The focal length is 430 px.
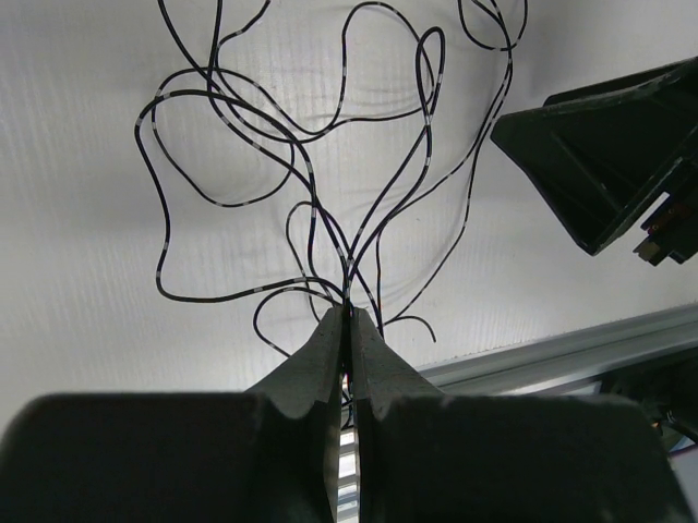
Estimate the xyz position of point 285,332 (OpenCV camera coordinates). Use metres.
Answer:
(-0.038, 0.037, 0.245)

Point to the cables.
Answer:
(349, 271)

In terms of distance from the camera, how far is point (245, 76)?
0.192 m

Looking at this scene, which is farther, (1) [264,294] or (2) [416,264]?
(2) [416,264]

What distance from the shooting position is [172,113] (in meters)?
0.187

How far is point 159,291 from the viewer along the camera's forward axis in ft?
0.697

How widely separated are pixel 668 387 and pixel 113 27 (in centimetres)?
48.6

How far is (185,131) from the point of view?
0.628 ft

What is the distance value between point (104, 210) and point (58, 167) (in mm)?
24

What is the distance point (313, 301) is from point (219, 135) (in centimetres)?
10.1

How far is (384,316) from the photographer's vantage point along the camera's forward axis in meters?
0.264

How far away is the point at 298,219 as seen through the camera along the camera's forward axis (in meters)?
0.223

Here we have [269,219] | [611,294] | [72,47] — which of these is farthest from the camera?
[611,294]

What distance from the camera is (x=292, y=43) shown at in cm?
19.3

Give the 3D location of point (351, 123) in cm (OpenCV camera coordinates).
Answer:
(0.0, -7.3, 21.5)

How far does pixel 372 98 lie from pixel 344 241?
0.075 meters

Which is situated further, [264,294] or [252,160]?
[264,294]

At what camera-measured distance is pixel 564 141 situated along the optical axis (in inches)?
7.05
